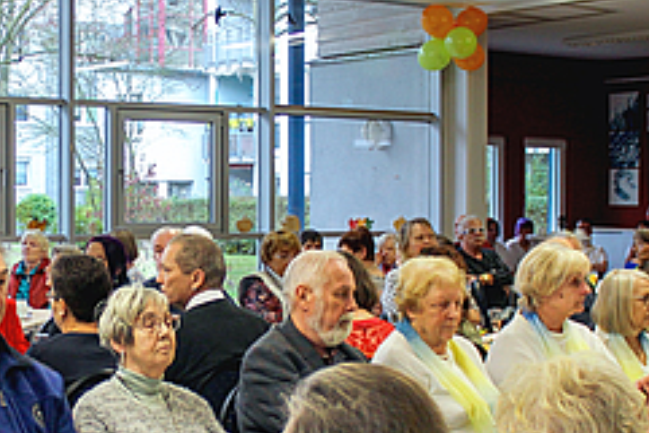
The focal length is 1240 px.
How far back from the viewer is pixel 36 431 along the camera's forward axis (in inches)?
137

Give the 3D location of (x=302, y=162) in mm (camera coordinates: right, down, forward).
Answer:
(-238, -562, 13189)

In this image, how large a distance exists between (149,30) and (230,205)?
1.95m

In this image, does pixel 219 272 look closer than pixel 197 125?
Yes

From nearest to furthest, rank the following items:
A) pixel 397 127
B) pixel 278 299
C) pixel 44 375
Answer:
pixel 44 375
pixel 278 299
pixel 397 127

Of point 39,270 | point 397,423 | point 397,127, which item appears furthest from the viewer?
point 397,127

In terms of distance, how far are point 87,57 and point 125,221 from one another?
1559 mm

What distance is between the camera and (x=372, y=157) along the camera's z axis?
14047mm

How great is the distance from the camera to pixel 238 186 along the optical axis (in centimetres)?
1258

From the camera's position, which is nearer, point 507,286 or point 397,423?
point 397,423

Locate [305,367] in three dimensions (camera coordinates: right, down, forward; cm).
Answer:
(-6, 50, 412)

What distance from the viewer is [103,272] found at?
4.53m

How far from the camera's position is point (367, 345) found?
5299 mm

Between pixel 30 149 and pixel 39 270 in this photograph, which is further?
pixel 30 149

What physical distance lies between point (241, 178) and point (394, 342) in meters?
8.27

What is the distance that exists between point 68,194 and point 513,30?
6652 millimetres

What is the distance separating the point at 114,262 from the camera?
27.0 ft

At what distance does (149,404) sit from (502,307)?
24.0 feet

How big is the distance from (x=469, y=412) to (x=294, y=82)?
8858 millimetres

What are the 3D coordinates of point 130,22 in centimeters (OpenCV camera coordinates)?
(-180, -181, 1153)

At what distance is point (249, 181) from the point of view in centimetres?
1267

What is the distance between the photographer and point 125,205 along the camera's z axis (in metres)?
11.6

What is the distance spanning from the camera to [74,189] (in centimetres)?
1118
